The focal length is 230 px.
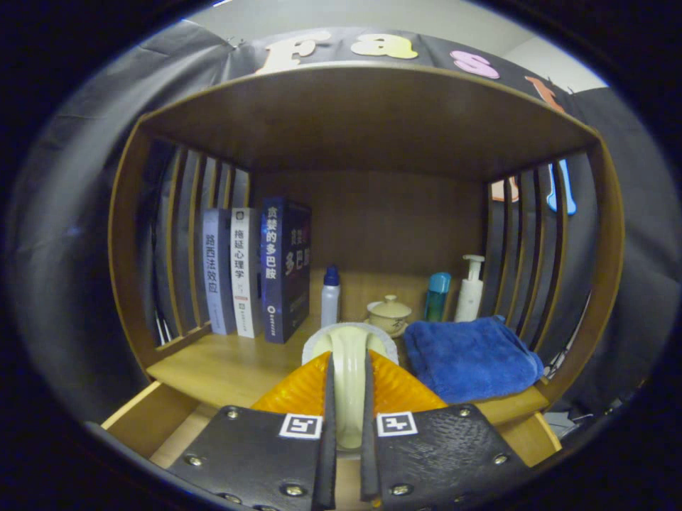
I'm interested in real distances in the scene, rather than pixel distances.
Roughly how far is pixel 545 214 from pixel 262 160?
1.625 ft

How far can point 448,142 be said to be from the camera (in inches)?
10.61

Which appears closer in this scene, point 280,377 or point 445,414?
point 445,414

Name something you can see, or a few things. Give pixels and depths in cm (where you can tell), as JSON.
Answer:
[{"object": "open drawer", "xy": [137, 423]}, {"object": "pale green handle", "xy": [346, 386]}, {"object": "folded blue towel", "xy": [470, 354], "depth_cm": 22.8}, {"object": "small lidded ceramic pot", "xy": [388, 315], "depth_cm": 37.0}]

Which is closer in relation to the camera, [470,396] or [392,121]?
[470,396]

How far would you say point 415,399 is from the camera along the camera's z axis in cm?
7.7

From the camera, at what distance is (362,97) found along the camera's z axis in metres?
0.18

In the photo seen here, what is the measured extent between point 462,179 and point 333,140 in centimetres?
29.9

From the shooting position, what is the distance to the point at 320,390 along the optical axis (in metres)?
0.09

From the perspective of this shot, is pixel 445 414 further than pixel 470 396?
No

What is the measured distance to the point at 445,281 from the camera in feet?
1.22

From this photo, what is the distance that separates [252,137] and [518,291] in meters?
0.51

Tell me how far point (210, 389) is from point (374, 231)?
16.72 inches

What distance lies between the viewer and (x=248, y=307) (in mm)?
344

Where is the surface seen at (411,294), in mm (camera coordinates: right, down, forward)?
(150, 94, 473)

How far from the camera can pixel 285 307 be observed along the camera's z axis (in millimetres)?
347

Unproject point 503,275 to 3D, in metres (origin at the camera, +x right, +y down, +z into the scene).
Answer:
(0.300, 0.038, 0.355)

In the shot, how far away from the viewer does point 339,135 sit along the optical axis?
0.29 meters
